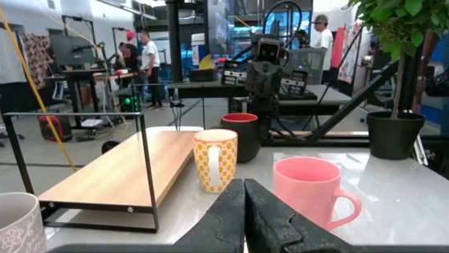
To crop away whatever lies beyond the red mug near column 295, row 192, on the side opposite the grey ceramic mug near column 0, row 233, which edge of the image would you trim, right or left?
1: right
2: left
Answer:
1
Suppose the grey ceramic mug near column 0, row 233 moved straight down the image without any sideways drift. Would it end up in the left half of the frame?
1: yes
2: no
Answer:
1
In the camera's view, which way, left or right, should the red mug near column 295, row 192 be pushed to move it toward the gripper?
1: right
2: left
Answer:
2
